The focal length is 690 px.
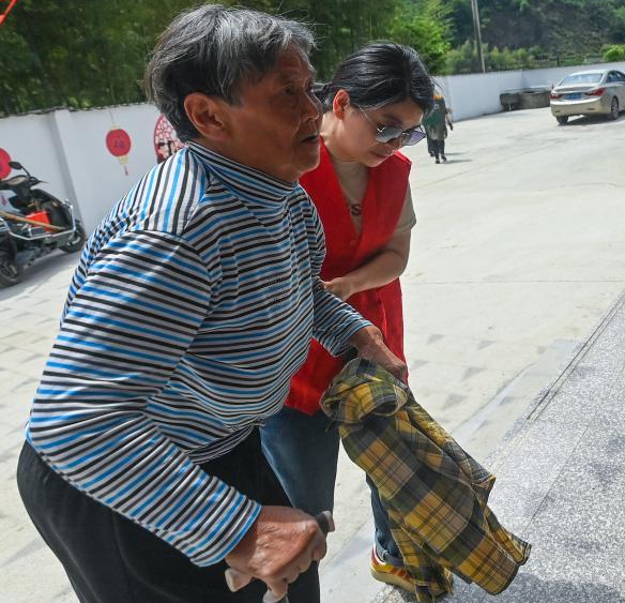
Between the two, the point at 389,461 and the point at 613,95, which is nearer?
the point at 389,461

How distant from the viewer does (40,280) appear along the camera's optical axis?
7194 mm

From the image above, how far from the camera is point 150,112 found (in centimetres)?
956

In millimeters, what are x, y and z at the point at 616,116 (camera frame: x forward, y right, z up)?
(14911, 6963, 4208)

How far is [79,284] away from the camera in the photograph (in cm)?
96

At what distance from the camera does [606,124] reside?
13807 millimetres

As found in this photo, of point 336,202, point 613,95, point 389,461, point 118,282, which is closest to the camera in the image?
point 118,282

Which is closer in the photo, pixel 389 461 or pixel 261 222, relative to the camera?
pixel 261 222

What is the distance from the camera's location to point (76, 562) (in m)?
1.12

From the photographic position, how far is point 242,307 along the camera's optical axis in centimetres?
104

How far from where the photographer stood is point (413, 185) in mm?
9086

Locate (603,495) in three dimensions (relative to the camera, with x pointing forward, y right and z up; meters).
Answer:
(2.10, 0.87, -0.58)

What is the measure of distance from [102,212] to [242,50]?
861cm

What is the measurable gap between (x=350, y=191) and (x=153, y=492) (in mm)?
950

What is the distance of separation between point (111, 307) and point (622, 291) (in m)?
3.63

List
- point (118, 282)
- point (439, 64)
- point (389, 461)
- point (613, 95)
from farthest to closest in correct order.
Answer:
point (439, 64)
point (613, 95)
point (389, 461)
point (118, 282)

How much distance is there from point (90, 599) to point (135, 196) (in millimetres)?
623

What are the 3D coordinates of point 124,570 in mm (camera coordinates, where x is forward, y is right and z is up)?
(1111, -272, -389)

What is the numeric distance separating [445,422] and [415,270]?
8.16 ft

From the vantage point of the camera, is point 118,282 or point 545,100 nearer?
point 118,282

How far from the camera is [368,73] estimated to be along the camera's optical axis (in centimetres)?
153

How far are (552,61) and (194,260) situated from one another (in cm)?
3776

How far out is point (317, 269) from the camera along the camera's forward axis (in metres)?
1.40
